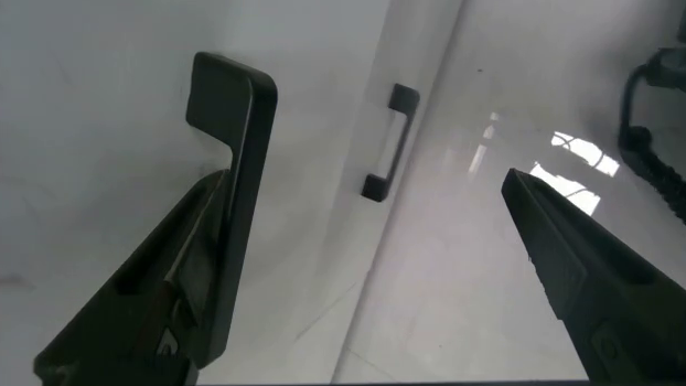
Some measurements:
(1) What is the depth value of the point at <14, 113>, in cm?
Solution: Maybe 9.5 cm.
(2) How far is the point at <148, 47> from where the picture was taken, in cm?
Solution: Maybe 11.8 cm.
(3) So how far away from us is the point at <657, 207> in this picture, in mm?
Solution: I'd say 410 mm.
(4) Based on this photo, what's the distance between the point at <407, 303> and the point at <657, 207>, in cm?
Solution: Straight line: 34.8 cm.
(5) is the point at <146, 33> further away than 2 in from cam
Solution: Yes.
